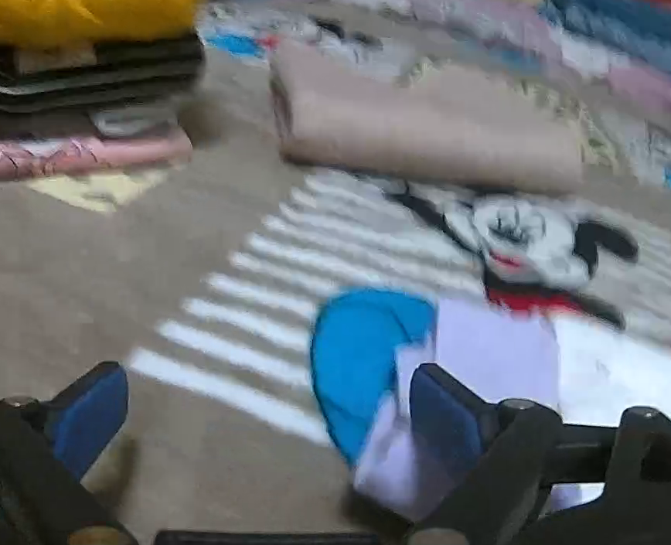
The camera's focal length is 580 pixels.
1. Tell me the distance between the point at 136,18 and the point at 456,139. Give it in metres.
0.242
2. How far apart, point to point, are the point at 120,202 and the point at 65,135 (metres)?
0.062
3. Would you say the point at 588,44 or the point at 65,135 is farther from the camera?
point at 588,44
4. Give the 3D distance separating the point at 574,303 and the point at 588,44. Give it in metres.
0.976
